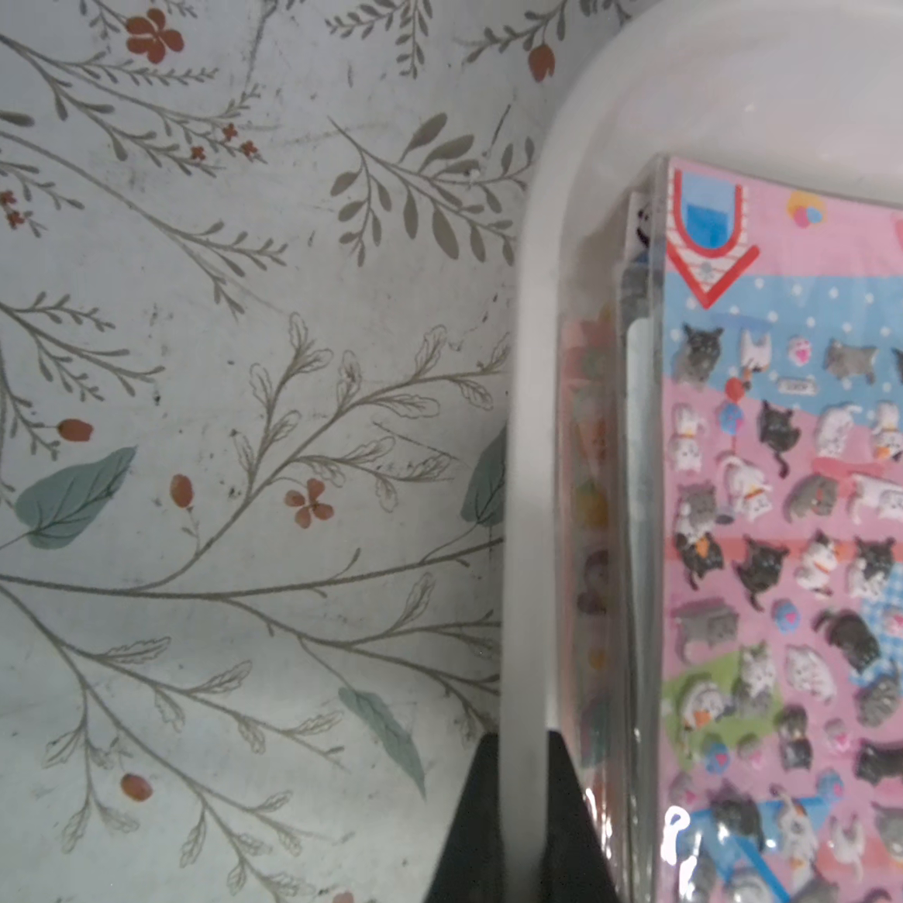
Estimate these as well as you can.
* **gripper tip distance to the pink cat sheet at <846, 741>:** 7.0 centimetres
